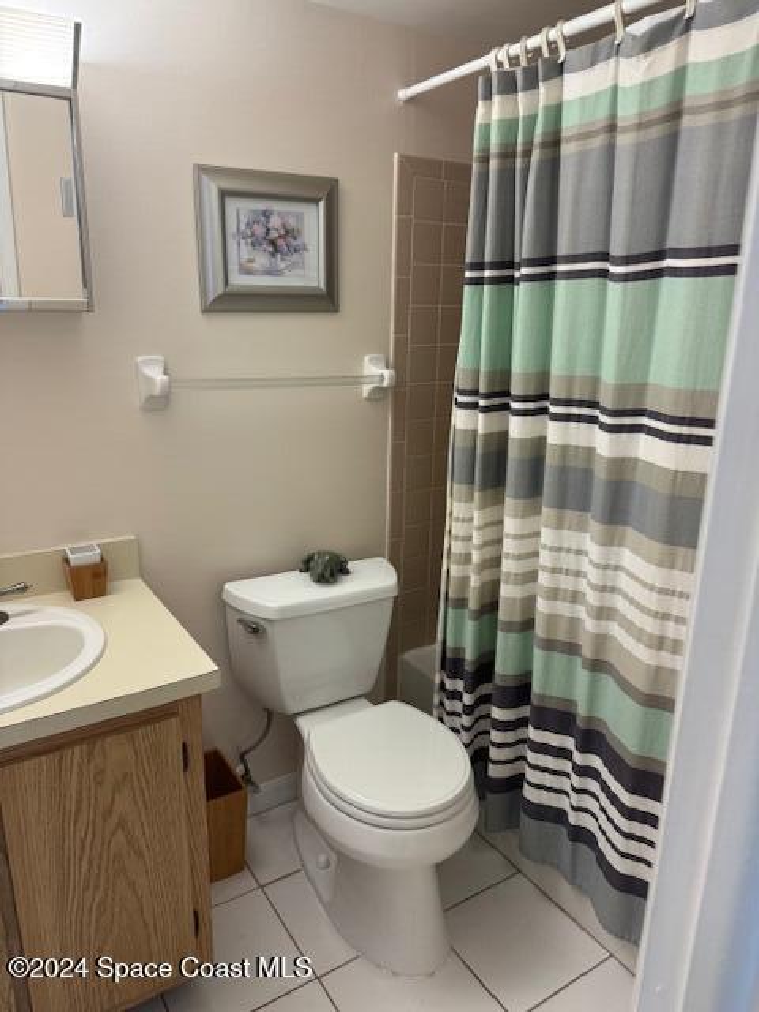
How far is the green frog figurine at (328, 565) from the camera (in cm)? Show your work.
Opposite edges: (299, 569), (350, 569)
Real size ~ 13.6 cm
Size in pixels = 350 - 299 = 51 px
Focal length ~ 710 px
Distance = focal length * real size / size in pixels = 710 * 13.6 / 51 = 189.3 cm
